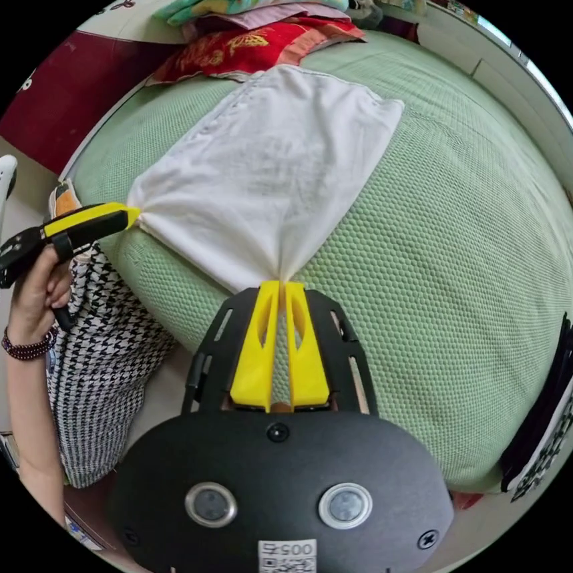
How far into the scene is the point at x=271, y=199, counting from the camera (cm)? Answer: Maybe 18.9 cm.
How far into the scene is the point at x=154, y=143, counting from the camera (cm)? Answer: Maybe 22.6 cm.
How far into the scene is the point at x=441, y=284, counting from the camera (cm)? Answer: Maybe 16.4 cm.
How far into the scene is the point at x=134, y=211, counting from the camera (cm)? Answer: Maybe 19.1 cm.
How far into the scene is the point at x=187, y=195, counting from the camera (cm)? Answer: Maybe 19.7 cm.
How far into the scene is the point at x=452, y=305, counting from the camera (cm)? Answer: Maybe 16.2 cm.
